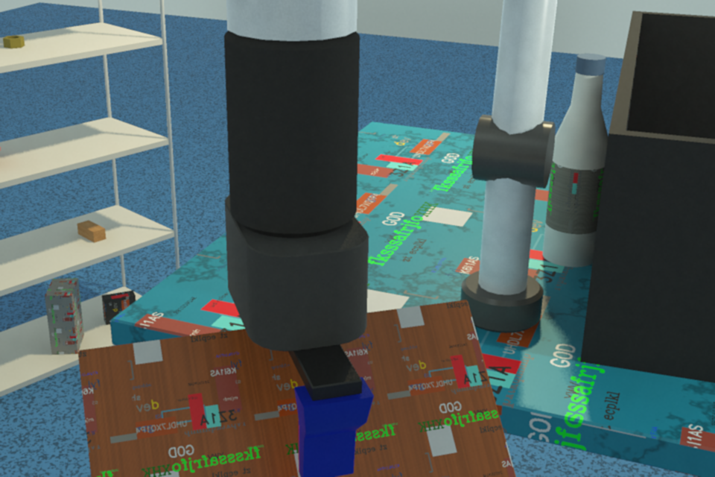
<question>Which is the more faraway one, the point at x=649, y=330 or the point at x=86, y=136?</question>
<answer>The point at x=86, y=136</answer>
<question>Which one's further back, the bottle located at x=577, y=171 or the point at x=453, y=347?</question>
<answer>The bottle located at x=577, y=171</answer>
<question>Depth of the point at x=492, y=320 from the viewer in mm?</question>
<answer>945 mm</answer>
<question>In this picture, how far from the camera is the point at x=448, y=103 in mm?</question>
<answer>4512 mm</answer>
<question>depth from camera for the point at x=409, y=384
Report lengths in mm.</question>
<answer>427 mm</answer>
